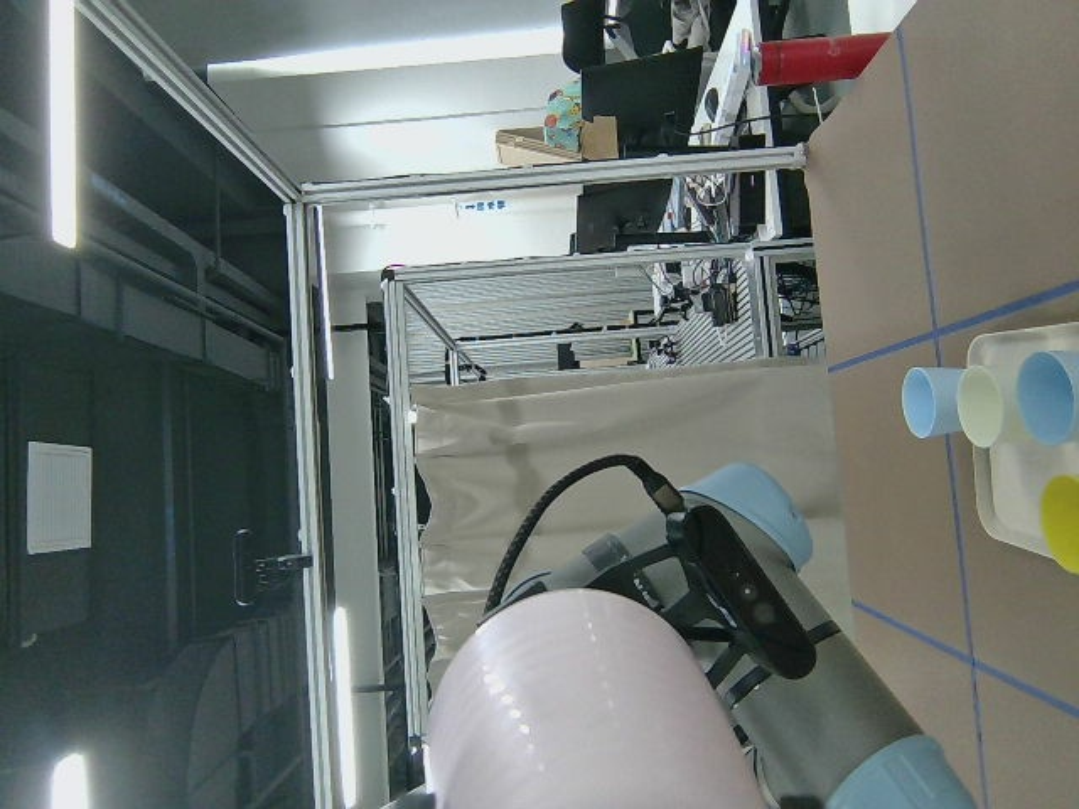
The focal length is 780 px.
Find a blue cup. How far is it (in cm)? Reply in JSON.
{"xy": [931, 388], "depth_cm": 79.5}
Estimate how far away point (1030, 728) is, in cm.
81.4
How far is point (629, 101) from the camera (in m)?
2.133
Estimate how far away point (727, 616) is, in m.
0.357
